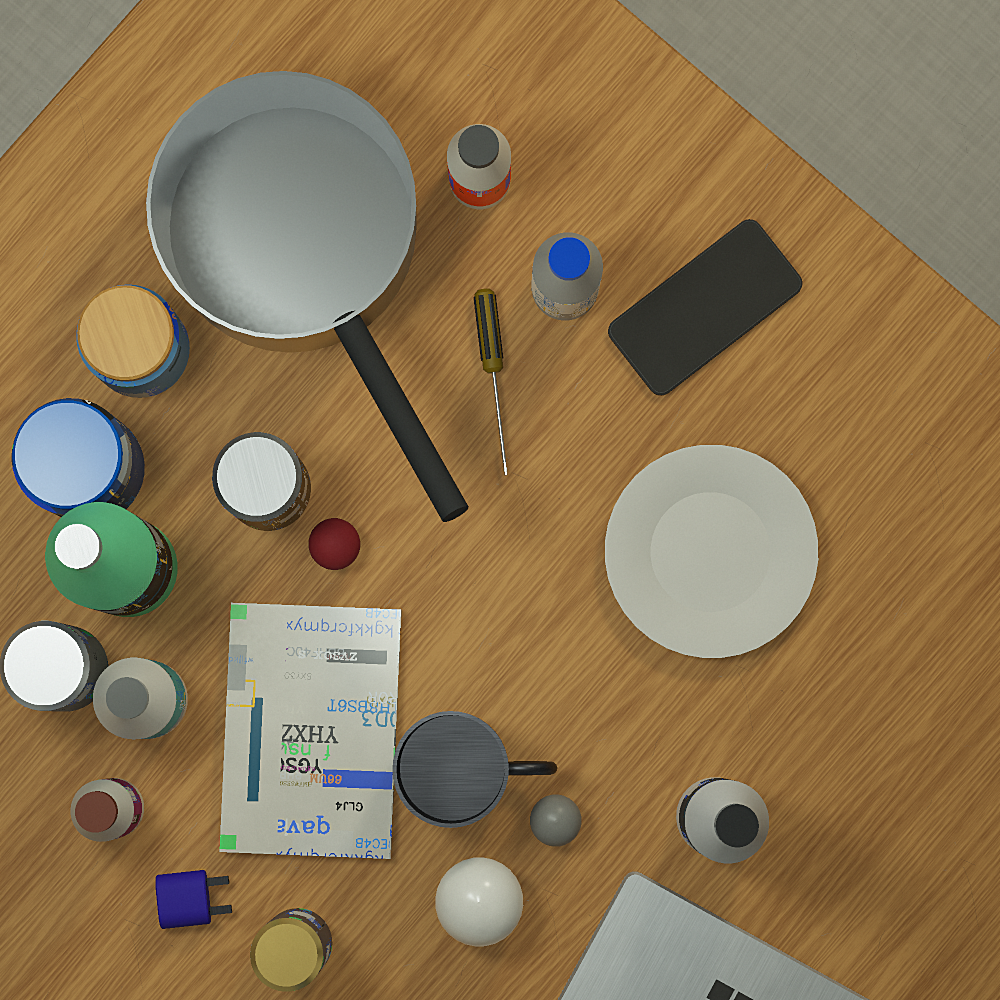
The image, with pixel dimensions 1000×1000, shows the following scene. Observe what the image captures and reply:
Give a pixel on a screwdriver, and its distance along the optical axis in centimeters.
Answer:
[490, 347], 247.9 centimeters

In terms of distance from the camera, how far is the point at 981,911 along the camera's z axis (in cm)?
246.5

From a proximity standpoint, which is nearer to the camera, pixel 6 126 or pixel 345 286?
pixel 345 286

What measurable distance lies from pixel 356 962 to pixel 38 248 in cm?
60.3

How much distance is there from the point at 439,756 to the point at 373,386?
301 mm

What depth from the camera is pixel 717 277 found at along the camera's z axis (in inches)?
98.07

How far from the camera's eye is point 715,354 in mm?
2487

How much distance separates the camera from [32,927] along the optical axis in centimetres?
246.5

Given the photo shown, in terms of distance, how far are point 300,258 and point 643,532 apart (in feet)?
1.114

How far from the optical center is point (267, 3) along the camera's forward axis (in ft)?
8.250

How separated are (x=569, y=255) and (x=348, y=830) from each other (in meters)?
0.474

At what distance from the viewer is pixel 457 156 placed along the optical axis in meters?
2.383

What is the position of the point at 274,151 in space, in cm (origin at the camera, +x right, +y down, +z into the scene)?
(-17.5, -27.0, 250.2)

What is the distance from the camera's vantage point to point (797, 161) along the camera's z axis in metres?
2.506

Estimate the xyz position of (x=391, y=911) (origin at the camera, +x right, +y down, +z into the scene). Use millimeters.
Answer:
(-83, 315, 2465)

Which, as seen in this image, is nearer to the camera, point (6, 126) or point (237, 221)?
point (237, 221)

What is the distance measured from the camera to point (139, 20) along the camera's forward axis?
8.247ft
